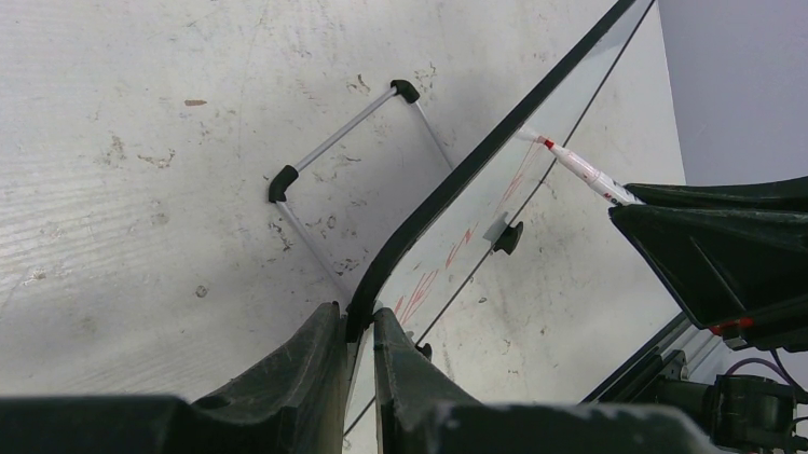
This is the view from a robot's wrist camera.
Measured from the fingertips, the slim white-barrelled marker at (606, 187) is 17.3 centimeters away.
